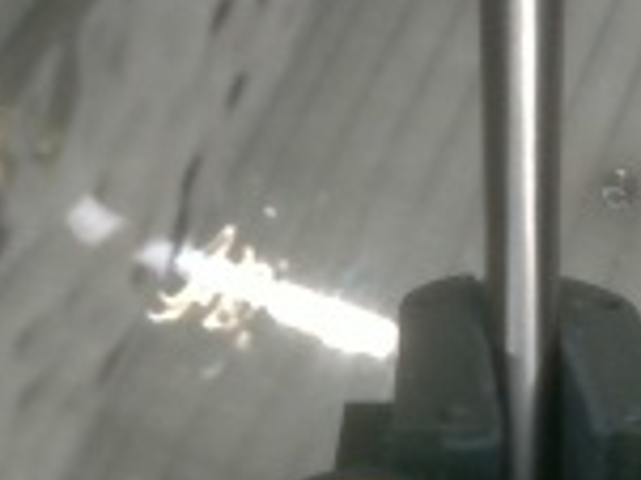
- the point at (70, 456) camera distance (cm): 18
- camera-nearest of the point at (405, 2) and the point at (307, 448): point at (307, 448)
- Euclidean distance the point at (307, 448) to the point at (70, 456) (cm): 4
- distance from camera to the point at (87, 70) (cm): 14
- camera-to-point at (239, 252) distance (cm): 19
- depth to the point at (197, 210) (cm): 19
